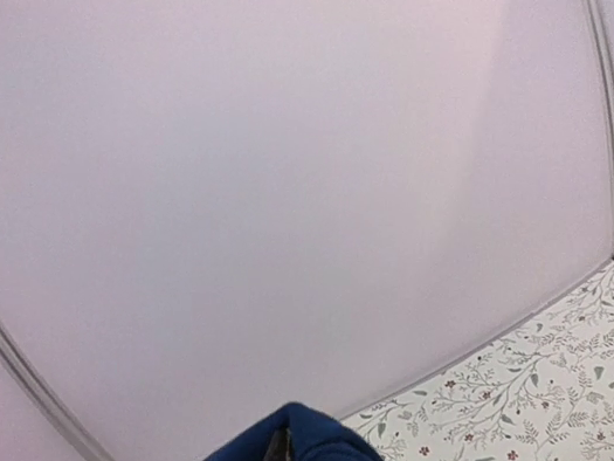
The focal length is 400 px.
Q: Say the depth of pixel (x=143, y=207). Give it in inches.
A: 19.9 inches
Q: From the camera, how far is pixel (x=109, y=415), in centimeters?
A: 58.2 centimeters
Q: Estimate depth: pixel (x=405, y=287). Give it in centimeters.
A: 63.4 centimeters
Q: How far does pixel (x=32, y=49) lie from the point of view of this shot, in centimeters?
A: 40.5 centimeters
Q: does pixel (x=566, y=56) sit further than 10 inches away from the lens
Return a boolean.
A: true
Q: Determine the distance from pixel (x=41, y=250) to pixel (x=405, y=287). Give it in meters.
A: 0.565 meters
